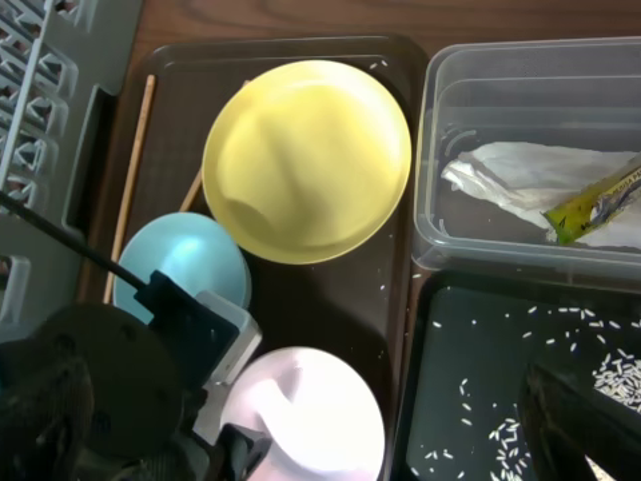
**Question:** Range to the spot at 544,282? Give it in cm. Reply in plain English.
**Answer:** The distance from the camera to the spot at 544,282 is 33.3 centimetres.

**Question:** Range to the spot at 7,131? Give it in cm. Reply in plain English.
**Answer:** The distance from the camera to the spot at 7,131 is 45.2 centimetres.

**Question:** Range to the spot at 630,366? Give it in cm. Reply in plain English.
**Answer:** The distance from the camera to the spot at 630,366 is 31.2 centimetres.

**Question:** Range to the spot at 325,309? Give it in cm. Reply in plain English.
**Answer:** The distance from the camera to the spot at 325,309 is 36.4 centimetres.

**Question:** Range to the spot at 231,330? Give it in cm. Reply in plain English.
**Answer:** The distance from the camera to the spot at 231,330 is 23.2 centimetres.

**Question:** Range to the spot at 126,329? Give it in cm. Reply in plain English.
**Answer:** The distance from the camera to the spot at 126,329 is 16.2 centimetres.

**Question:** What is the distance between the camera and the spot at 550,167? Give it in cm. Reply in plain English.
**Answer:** The estimated depth of the spot at 550,167 from the camera is 33.1 centimetres.

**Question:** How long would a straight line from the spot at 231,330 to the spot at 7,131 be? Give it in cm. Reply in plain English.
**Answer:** distance from the spot at 231,330 to the spot at 7,131 is roughly 40.3 centimetres

